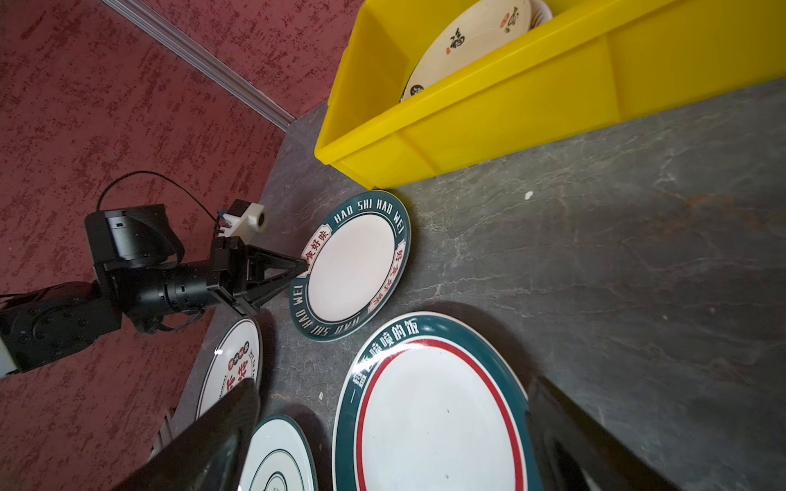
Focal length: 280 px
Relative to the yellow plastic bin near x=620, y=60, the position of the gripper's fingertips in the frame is lower.
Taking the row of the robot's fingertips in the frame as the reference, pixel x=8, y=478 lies below it.
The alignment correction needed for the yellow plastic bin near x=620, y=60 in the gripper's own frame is 12.8 cm right and 10.3 cm up.
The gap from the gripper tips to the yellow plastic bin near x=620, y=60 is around 20.1 cm.
